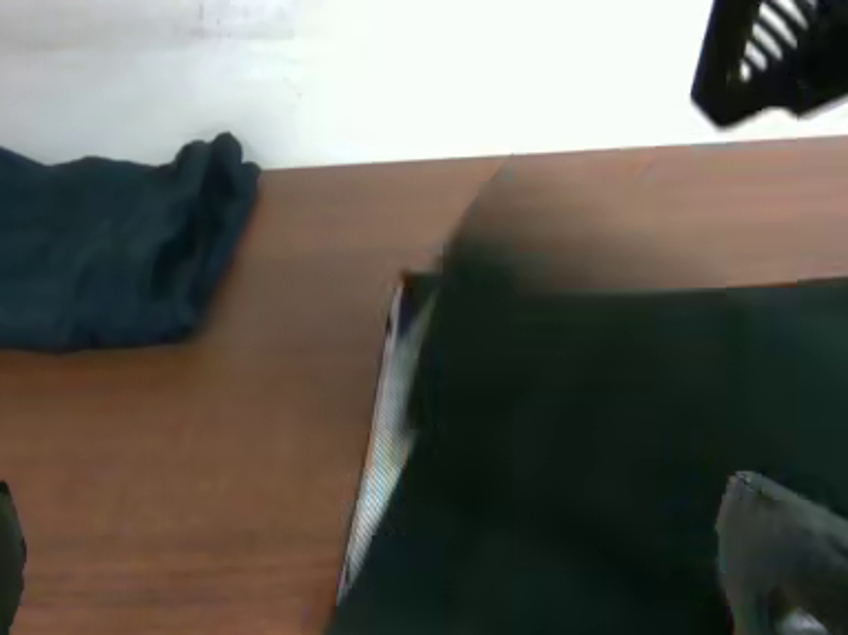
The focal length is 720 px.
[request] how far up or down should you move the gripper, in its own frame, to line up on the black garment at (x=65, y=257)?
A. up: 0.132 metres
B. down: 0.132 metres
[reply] B
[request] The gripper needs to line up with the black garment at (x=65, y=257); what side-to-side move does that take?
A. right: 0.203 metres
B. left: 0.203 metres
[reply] B
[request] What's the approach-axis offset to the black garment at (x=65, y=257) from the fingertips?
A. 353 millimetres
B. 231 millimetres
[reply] A
